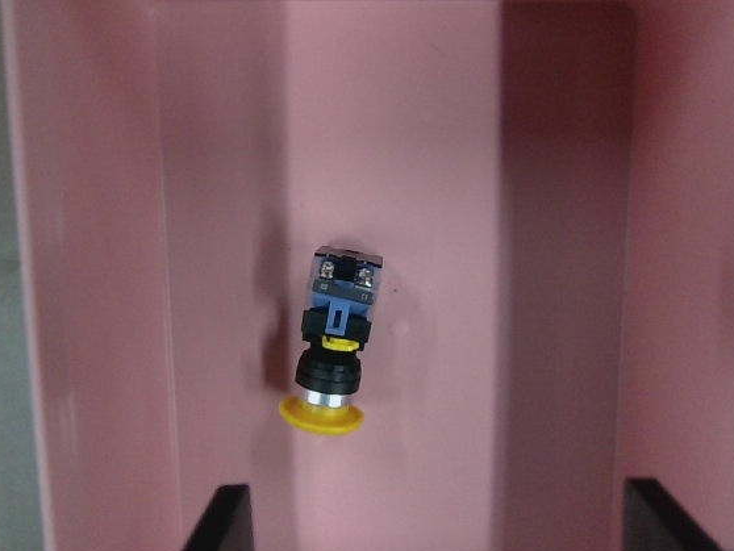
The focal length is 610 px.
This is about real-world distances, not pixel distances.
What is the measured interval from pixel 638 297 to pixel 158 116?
0.233 meters

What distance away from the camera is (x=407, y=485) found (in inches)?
11.93

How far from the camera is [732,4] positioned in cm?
20.9

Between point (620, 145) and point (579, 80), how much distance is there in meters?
0.035

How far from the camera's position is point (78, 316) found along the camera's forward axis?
219mm

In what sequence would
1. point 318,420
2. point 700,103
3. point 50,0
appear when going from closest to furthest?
1. point 50,0
2. point 700,103
3. point 318,420

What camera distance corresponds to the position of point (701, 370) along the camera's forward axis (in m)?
0.232

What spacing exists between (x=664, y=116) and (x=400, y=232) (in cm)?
12.3

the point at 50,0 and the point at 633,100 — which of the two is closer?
the point at 50,0

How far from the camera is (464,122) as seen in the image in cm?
27.8

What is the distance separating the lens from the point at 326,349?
0.875ft

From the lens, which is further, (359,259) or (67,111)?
(359,259)

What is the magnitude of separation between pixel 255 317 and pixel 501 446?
0.135m

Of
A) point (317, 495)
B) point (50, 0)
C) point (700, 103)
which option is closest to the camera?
point (50, 0)

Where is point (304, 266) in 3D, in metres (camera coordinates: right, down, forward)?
(-0.029, -0.004, 0.289)

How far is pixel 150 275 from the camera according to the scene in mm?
275

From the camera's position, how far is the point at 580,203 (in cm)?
28.1

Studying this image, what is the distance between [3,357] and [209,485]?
0.117m

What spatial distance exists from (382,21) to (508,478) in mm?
225

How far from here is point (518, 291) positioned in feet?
0.945

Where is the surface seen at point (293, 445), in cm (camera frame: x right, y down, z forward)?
(-3.6, 8.3, 30.1)

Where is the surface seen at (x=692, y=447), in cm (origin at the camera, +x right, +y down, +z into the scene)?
(13.0, 6.9, 23.9)

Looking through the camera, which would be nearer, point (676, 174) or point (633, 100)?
point (676, 174)
